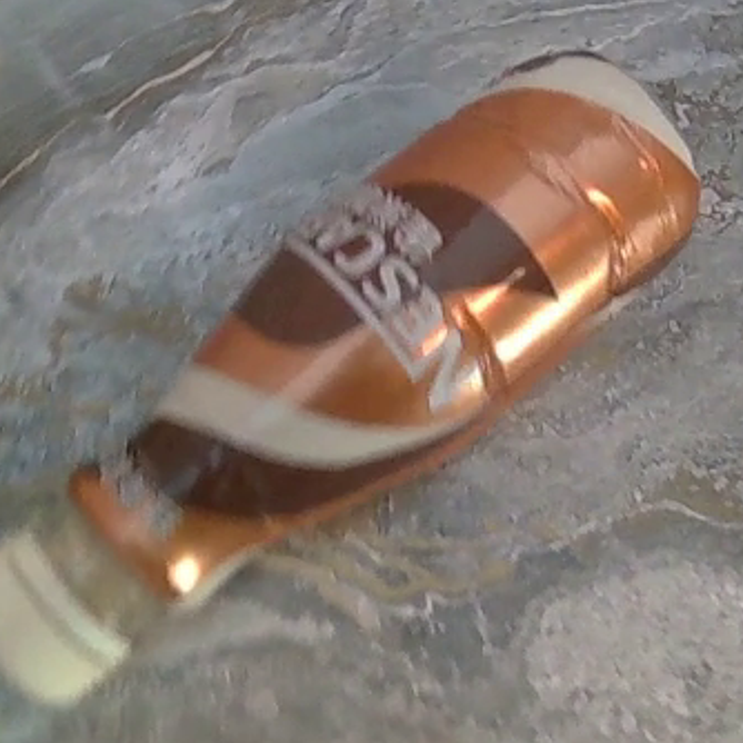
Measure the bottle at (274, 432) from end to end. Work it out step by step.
True size ≈ 16.4 cm
Edges: (4, 674), (648, 99)
Apparent size = sqrt((648 - 4)^2 + (674 - 99)^2) = 863 px
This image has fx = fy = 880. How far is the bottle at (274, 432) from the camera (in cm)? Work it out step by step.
Depth = focal length * true size / apparent size = 880 * 16.4 / 863 = 16.7 cm
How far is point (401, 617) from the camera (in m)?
0.195
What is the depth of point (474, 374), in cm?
16.2
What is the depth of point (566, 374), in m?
0.221
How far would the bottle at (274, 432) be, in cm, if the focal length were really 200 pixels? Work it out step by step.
Depth = focal length * true size / apparent size = 200 * 16.4 / 863 = 3.8 cm
